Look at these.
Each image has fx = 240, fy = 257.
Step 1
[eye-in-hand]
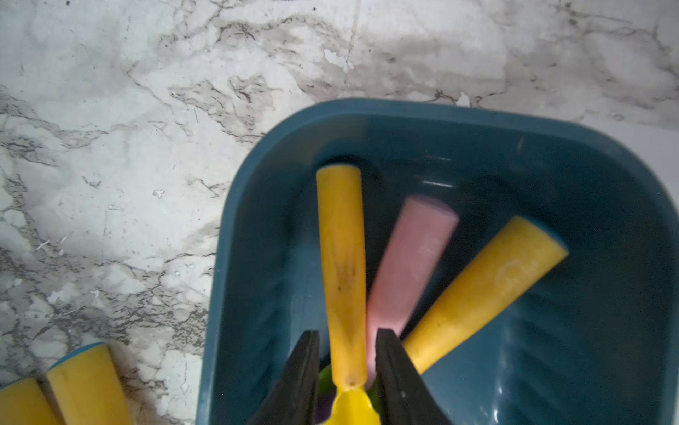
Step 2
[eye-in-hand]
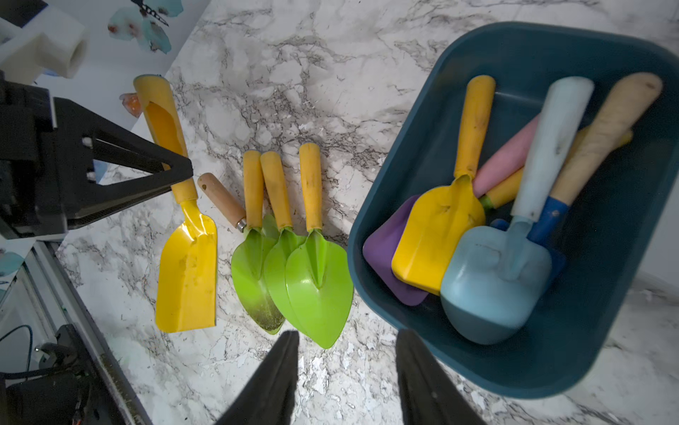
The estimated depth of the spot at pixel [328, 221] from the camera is 10.9 inches.
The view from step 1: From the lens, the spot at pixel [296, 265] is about 5.8 inches away.
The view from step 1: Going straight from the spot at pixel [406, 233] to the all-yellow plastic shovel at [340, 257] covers 1.4 inches.
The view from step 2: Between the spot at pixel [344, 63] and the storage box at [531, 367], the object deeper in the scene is the spot at pixel [344, 63].
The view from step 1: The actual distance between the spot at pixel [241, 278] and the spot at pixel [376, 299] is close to 2.7 inches.
